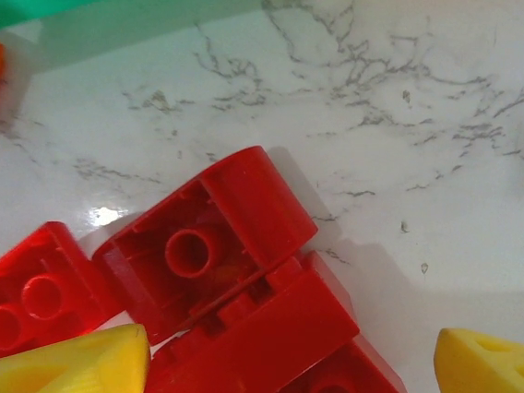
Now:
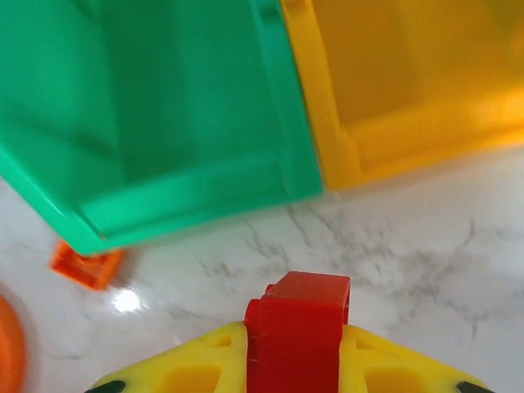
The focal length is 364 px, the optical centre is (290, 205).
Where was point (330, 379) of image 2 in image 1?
moved
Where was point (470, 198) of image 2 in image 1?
out of view
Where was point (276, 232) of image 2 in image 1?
[244, 39]
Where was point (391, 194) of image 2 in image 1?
out of view
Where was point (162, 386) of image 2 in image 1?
on the gripper
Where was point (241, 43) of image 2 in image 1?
out of view
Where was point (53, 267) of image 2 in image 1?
out of view
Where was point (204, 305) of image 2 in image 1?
[130, 158]
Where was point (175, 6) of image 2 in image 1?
out of view
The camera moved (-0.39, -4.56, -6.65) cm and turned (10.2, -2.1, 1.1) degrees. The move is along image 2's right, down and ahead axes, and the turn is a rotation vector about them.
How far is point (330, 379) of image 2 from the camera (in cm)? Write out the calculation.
In image 1: it moved, so can't triangulate
Estimated depth ≈ 8.1 cm
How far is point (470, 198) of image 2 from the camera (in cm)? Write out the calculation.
In image 1: out of view, so can't triangulate
Estimated depth ≈ 18.2 cm
